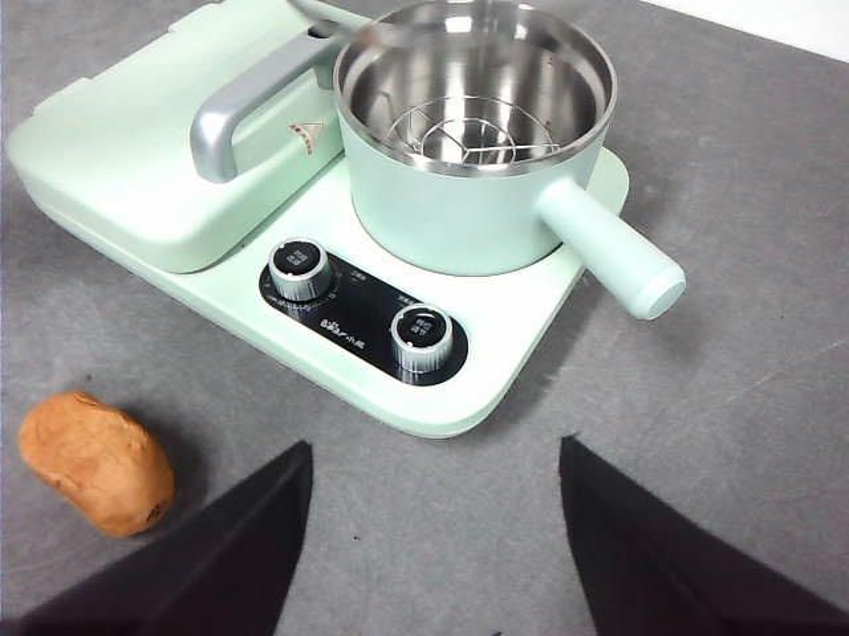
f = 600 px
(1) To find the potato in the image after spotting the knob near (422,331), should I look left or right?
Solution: left
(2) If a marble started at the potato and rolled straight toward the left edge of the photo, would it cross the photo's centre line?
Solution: no
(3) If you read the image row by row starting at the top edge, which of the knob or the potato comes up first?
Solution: the knob
